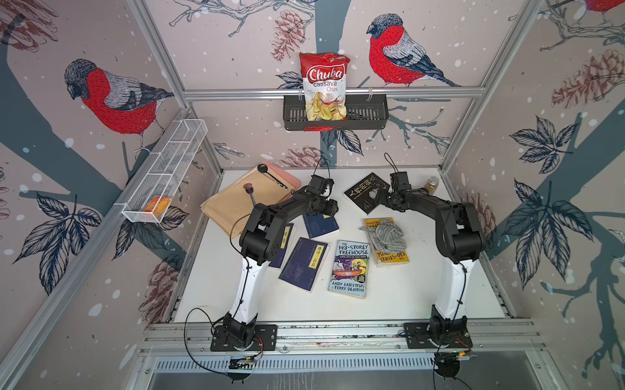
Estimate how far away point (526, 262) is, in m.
0.79
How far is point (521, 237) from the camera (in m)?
0.81
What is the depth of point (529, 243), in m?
0.78
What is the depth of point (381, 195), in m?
0.97
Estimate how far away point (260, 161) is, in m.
1.25
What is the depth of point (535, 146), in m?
0.75
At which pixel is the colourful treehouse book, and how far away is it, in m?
(350, 259), 0.889 m
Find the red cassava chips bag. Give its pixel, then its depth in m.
(324, 86), 0.833 m
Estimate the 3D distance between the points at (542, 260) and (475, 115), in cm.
59.5
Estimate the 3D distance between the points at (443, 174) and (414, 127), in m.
0.33
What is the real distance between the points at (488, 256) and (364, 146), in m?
0.72
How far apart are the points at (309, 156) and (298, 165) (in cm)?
7.6
